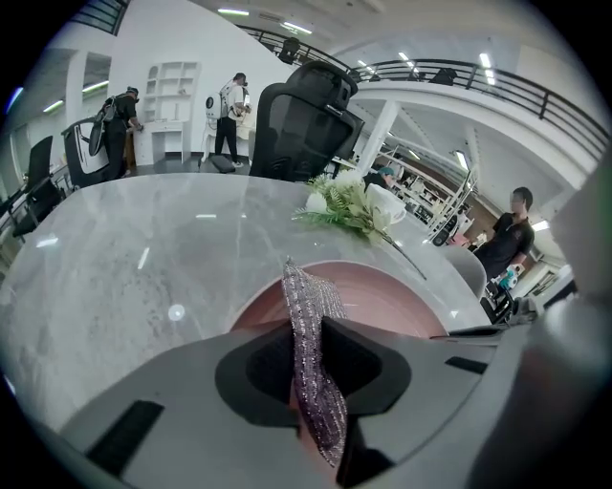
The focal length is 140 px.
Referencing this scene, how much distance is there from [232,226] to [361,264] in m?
0.18

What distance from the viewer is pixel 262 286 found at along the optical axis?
146 millimetres

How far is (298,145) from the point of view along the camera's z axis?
56.3 centimetres

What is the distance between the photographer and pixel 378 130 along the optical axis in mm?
2298

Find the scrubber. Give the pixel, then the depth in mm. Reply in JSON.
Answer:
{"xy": [313, 339], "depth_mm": 88}

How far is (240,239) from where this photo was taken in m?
0.18

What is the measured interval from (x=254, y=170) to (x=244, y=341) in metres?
0.68

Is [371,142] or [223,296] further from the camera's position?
[371,142]

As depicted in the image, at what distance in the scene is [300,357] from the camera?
0.280ft

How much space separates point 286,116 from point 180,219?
1.667ft

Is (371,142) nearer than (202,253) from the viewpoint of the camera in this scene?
No

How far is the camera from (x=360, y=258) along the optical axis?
23.9cm

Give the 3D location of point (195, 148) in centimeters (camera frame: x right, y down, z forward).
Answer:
(-223.2, -194.1, 209.1)

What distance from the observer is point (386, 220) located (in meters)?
0.28

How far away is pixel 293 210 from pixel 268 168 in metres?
0.45

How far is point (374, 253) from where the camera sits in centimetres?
26.4

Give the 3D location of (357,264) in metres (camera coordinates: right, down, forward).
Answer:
(0.057, 0.021, 0.164)

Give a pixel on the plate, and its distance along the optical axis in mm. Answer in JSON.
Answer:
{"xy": [387, 301], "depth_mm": 162}
